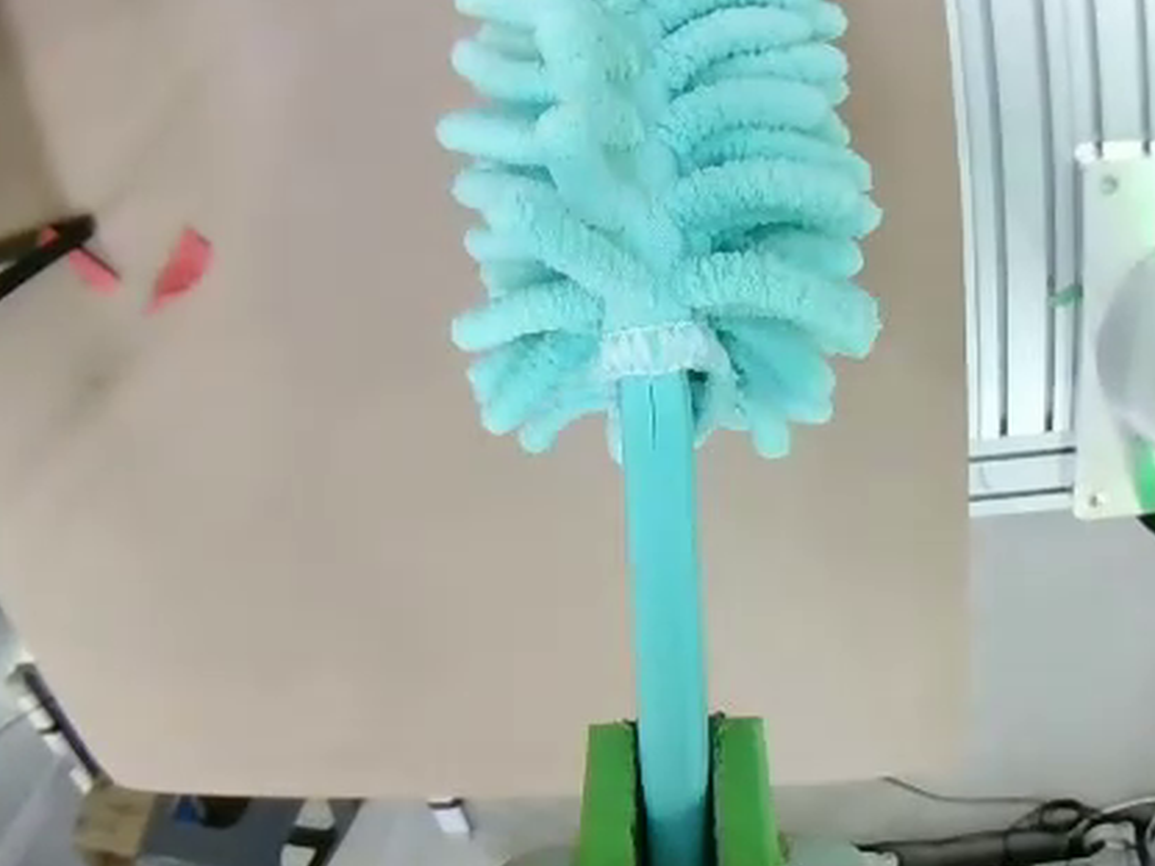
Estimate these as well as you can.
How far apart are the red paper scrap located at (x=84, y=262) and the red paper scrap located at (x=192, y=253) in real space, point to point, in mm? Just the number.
65

